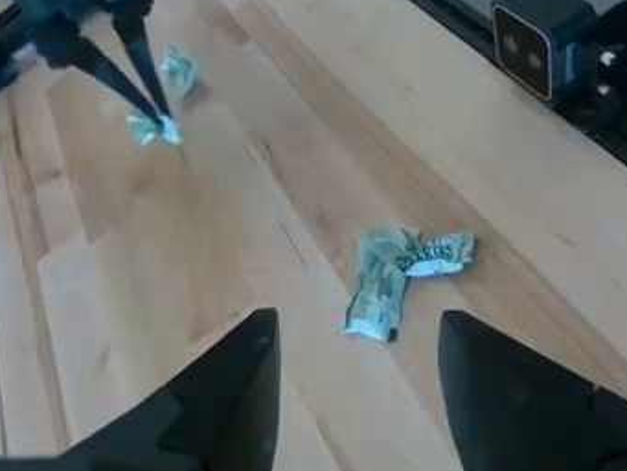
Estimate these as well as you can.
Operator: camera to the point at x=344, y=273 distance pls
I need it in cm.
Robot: 31.3
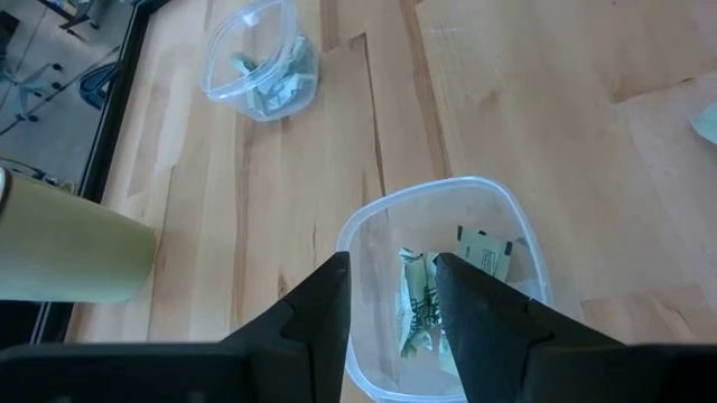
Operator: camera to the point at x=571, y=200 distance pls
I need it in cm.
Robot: 17.9
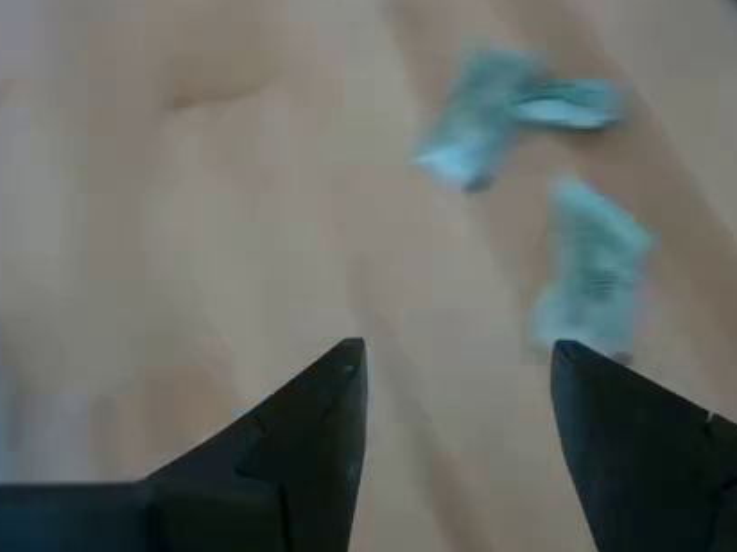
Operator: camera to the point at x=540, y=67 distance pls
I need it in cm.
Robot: 21.4
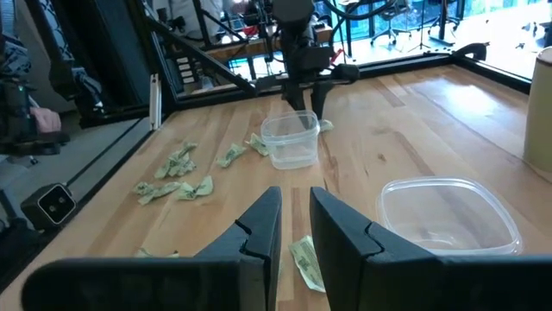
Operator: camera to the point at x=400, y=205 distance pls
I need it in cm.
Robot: 25.2
